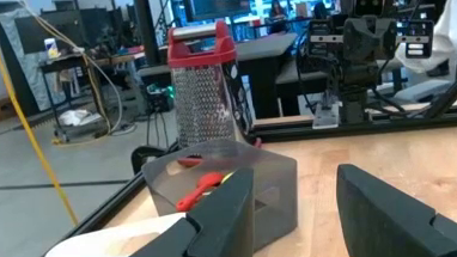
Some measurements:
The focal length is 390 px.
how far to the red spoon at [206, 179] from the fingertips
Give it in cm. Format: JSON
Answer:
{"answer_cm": 43.7}
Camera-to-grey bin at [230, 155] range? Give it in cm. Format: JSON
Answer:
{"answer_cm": 54.5}
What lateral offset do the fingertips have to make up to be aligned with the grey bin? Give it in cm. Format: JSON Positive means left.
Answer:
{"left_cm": 4.7}
